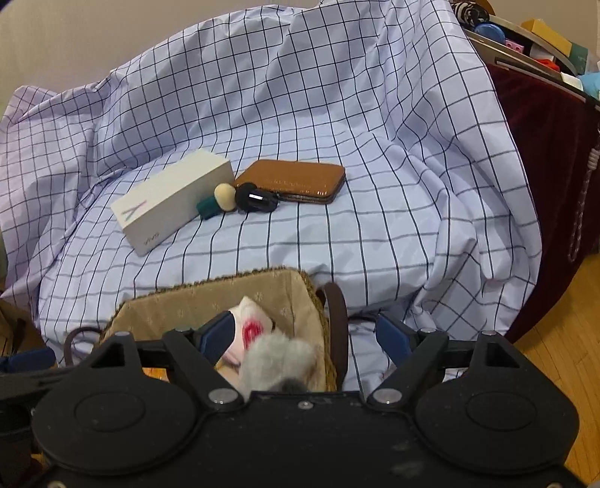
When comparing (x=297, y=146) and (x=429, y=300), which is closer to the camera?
(x=429, y=300)

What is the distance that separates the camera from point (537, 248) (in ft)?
0.757

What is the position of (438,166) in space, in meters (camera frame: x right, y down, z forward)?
(0.175, -0.107, 0.336)

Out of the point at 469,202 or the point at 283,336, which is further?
the point at 469,202

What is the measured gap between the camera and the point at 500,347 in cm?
7.0

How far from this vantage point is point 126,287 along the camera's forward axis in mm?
291

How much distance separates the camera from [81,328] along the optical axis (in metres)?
0.209

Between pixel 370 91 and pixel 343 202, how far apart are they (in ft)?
0.894

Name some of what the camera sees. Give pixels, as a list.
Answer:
- dark red cloth (544, 150)

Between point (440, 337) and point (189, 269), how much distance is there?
28.0cm

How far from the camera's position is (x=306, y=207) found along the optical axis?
34.1 centimetres

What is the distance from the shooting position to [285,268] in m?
0.283

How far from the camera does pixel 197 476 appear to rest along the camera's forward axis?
0.032 m

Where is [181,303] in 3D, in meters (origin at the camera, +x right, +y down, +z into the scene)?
(-0.139, 0.062, 0.282)

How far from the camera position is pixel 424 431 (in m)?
0.042

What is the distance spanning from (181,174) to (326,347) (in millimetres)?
312

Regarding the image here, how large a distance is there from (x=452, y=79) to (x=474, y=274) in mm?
238

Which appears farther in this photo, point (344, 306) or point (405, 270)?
point (405, 270)
